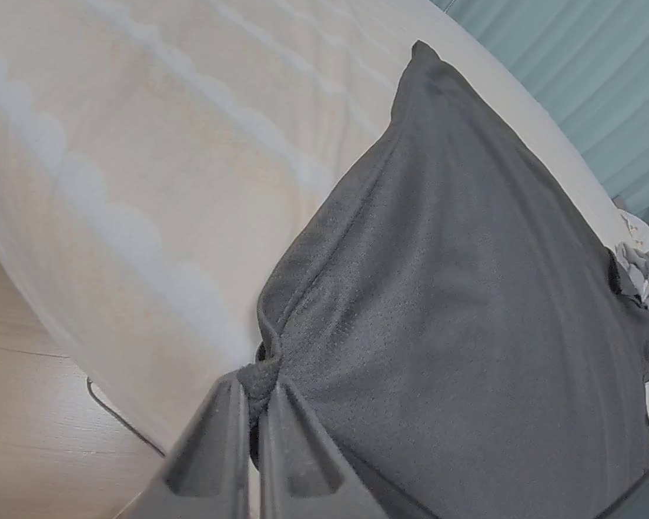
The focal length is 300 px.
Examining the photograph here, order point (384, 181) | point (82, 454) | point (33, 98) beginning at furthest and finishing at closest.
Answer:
point (82, 454) → point (384, 181) → point (33, 98)

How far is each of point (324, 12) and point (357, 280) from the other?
10.78 inches

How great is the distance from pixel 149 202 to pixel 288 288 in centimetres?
5.5

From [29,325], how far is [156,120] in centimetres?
45.8

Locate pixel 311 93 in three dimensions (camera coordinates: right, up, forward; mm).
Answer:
(-4, 94, 159)

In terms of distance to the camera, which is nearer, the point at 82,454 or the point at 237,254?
the point at 237,254

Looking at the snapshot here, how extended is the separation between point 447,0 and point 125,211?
1760 millimetres

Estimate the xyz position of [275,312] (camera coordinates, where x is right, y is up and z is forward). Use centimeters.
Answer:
(-1.5, -1.7, 9.6)

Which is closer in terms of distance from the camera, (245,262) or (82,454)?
(245,262)

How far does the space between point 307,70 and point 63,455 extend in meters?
0.55

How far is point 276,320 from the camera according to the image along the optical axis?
9.5 centimetres

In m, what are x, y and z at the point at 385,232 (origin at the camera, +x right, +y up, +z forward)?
(0.027, 0.012, 0.135)

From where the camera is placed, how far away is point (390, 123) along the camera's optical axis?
0.611 ft

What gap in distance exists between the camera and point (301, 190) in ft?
0.41

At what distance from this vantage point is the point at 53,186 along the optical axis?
0.08m

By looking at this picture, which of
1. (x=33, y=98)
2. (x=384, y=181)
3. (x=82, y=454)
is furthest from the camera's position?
(x=82, y=454)

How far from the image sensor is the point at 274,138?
0.13 meters

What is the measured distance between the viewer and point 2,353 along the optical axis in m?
0.28

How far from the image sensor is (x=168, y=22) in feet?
0.41

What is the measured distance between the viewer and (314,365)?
0.10 metres

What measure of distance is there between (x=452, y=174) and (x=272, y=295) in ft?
0.50

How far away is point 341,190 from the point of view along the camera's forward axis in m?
0.13

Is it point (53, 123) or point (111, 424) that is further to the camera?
point (111, 424)
